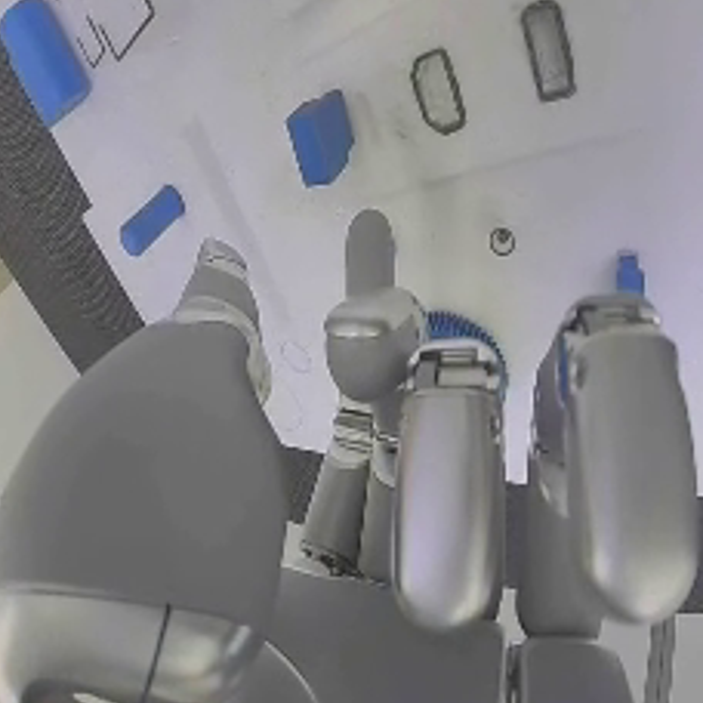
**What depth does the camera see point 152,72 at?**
17.6 cm.

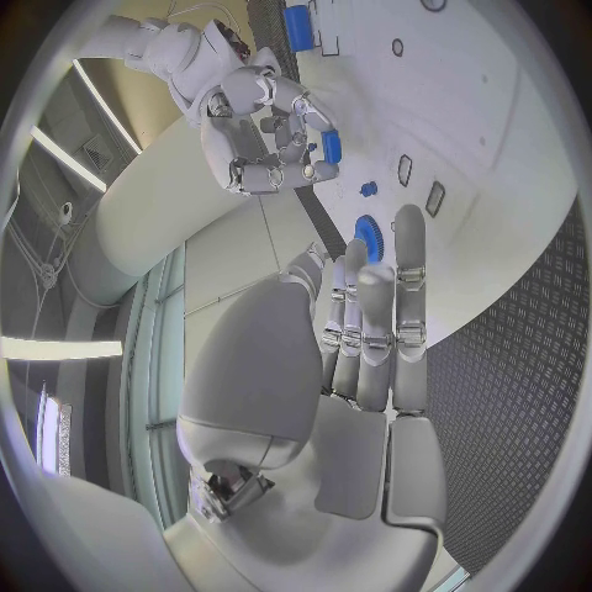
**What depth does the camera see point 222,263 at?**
133.5 cm.

